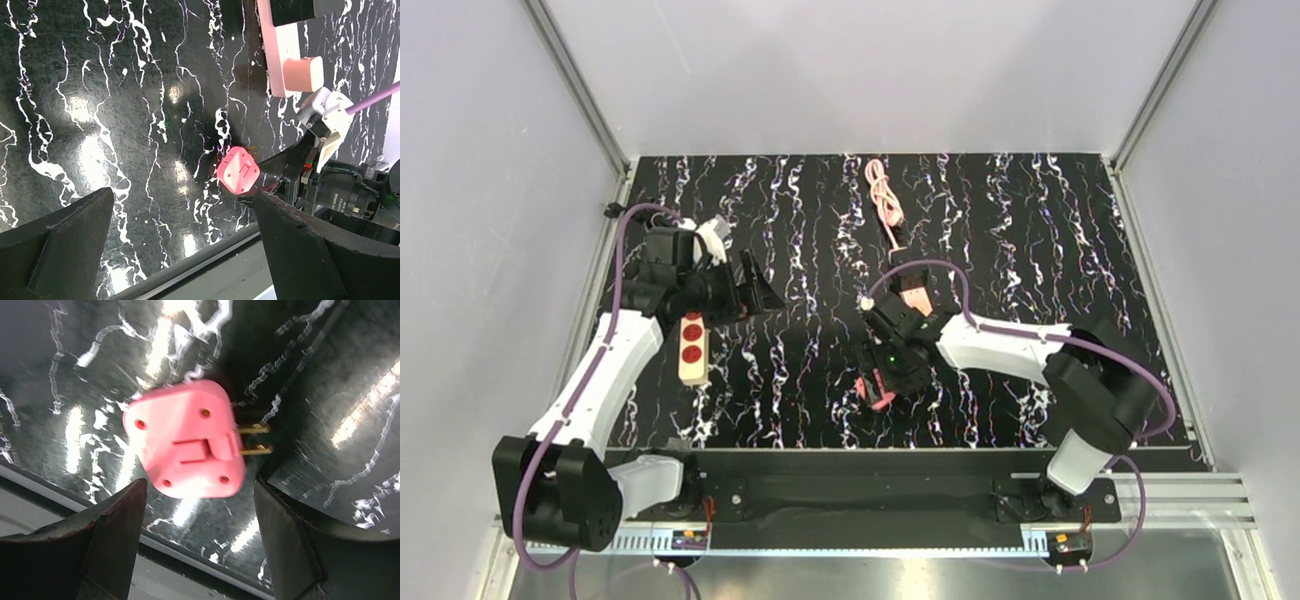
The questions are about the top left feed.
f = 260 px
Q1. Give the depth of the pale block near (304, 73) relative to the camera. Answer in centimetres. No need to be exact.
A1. Around 34 cm

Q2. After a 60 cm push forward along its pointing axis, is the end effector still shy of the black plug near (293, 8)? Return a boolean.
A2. False

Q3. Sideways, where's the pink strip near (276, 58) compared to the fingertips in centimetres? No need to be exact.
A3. Right 12 cm

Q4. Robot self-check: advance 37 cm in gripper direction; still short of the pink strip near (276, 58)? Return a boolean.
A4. False

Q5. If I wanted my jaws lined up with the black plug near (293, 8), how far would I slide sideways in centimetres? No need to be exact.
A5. Right 12 cm

